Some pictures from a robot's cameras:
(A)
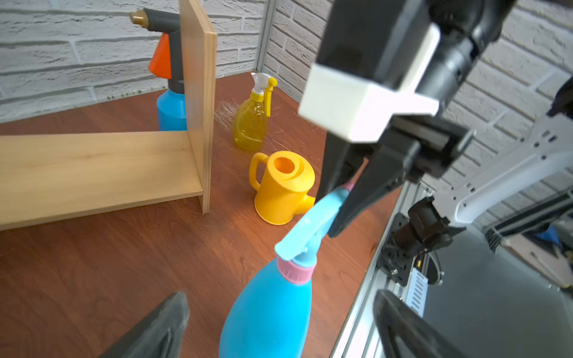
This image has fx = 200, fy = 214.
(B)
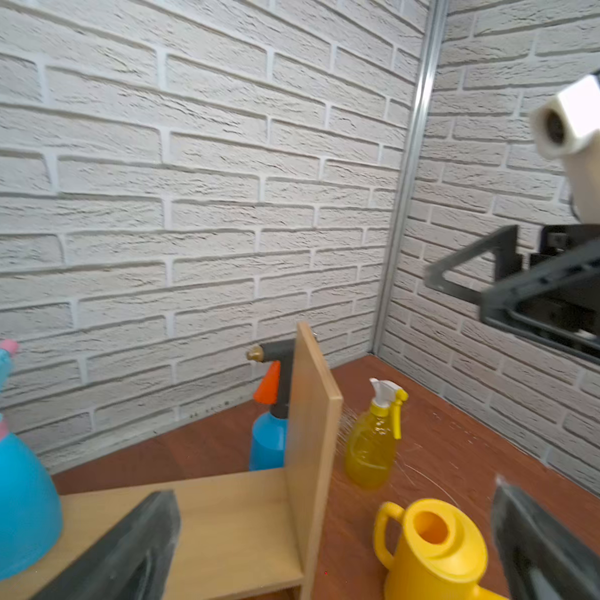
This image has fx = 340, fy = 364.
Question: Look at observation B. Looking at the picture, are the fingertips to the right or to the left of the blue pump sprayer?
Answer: right

